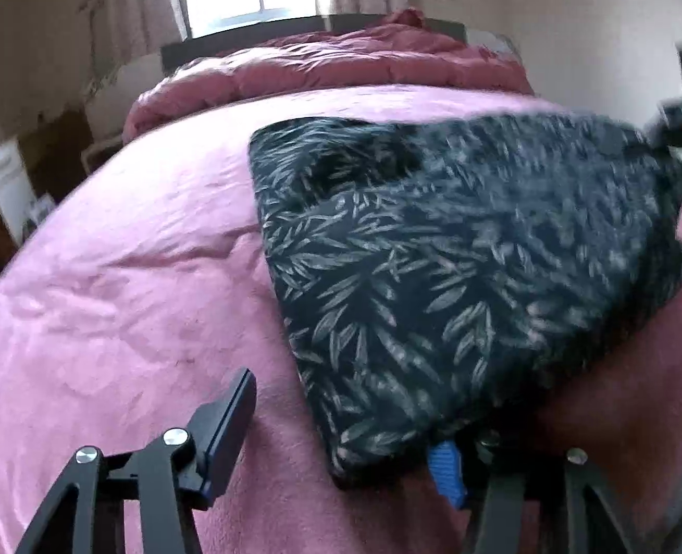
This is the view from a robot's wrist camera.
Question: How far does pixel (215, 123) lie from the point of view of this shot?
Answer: 60.8cm or so.

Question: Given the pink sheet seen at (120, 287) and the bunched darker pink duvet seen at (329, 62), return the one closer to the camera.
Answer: It's the pink sheet.

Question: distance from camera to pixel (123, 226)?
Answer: I'd say 26.9cm.

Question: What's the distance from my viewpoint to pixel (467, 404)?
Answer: It's roughly 7.5cm from the lens.

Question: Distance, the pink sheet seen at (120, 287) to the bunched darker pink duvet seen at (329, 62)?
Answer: Estimated: 106.4cm.

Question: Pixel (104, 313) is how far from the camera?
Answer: Maybe 18.4cm.

